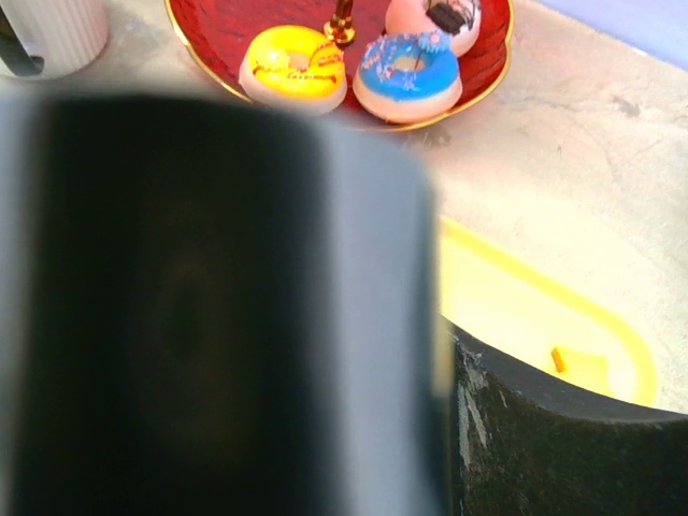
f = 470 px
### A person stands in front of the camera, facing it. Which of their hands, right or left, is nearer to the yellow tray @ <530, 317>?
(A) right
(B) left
B

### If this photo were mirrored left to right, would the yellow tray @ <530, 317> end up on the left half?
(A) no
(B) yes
B

